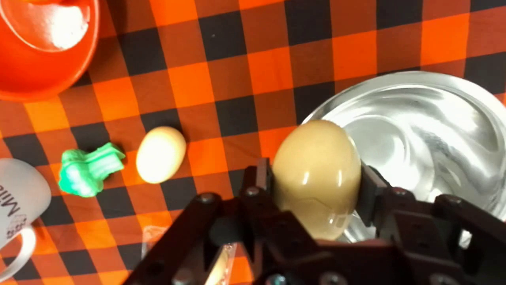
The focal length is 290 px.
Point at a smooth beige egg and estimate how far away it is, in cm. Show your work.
Location: (317, 160)
Endpoints: (273, 174), (359, 183)
Span in pixels = sqrt((359 - 273)**2 + (183 - 174)**2) = 86 px
Physical span ~ 4.2 cm
Distance from the camera = focal length * physical span / span in pixels = 290 * 4.2 / 86 = 14.2 cm
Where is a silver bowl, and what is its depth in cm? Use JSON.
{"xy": [422, 120], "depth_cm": 25.5}
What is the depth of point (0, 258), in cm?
38.2
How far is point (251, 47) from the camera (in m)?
0.274
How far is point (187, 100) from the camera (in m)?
0.296
